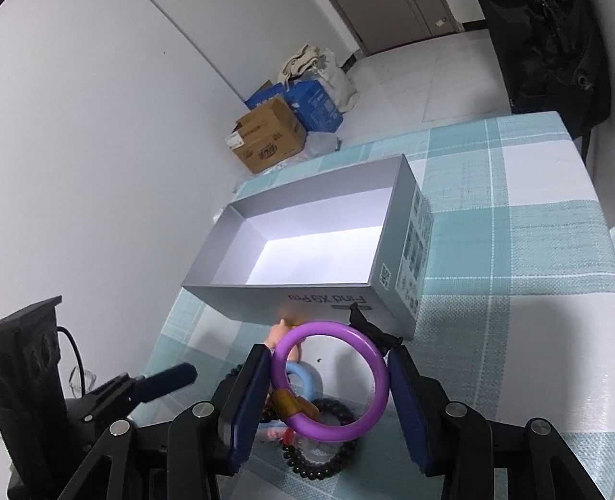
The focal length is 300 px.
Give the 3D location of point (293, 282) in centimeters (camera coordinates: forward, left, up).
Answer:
(25.2, 1.2, -2.7)

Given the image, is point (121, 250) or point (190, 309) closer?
point (190, 309)

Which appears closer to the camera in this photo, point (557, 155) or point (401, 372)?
point (401, 372)

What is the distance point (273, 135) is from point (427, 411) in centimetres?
116.7

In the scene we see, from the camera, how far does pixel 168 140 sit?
3.342 feet

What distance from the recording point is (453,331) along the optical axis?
0.481 feet

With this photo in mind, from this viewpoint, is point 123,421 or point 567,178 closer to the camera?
point 123,421

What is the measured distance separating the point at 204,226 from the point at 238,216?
36.90 inches

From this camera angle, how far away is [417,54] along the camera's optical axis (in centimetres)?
160.8

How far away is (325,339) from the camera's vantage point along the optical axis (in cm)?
19.6

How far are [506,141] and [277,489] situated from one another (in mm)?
321

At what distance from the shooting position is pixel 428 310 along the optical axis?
165mm

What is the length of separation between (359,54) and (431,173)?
8.179 ft

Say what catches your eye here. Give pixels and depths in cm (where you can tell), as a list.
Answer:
- box (323, 235): 26.4 cm
- purple ring bracelet (373, 364)

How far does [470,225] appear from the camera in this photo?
7.18 inches

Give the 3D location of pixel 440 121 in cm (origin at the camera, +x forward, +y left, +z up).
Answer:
(99.7, -50.3, 51.5)

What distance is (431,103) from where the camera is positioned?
111.1cm

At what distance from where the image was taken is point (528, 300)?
0.13 meters
